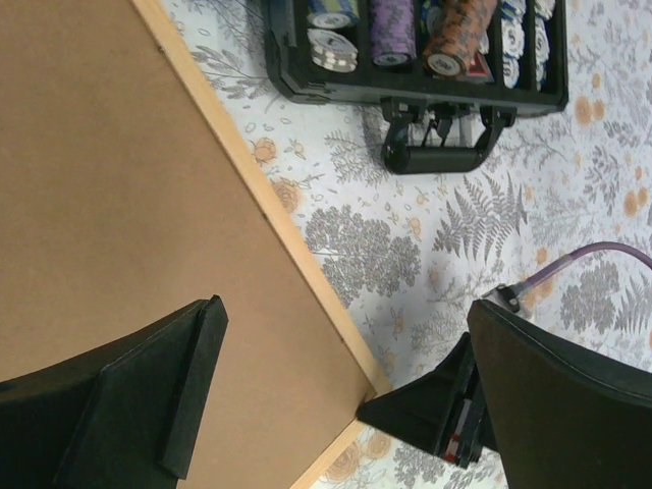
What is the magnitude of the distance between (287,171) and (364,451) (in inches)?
10.39

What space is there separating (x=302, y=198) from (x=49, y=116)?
178mm

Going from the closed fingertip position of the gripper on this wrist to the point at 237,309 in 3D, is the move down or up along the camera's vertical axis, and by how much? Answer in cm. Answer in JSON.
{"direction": "down", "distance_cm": 2.8}

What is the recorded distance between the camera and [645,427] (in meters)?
0.058

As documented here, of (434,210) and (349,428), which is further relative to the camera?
(434,210)

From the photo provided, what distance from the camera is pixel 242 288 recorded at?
335 millimetres

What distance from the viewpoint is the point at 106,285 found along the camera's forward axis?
0.959 ft

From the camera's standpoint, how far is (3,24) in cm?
26.4

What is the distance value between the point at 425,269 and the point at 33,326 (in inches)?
12.63

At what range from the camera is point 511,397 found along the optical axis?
10.7cm

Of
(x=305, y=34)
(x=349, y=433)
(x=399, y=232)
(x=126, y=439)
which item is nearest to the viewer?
(x=126, y=439)

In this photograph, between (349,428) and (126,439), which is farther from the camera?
(349,428)

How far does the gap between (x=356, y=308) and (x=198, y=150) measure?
187 millimetres

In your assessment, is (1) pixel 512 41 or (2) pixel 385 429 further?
(1) pixel 512 41

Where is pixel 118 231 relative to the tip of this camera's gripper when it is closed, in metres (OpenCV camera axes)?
(-0.142, -0.029, 0.145)

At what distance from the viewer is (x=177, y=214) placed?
311mm

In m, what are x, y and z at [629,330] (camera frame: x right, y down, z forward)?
(0.471, 0.134, 0.648)

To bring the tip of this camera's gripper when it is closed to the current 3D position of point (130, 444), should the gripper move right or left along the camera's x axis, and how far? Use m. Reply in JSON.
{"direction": "left", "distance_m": 0.046}

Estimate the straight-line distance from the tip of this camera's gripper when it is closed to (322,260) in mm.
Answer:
226

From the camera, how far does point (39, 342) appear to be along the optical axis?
0.904 ft

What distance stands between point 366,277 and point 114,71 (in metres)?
0.248

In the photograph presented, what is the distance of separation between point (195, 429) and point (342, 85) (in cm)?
25.9

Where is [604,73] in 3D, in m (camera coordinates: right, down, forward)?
(0.390, -0.239, 0.588)

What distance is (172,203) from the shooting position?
0.309 meters

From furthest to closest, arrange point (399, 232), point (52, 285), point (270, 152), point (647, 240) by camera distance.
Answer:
point (647, 240), point (399, 232), point (270, 152), point (52, 285)

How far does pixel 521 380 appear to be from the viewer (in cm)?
10.2

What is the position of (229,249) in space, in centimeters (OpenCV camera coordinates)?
(-7.1, 0.3, 33.0)
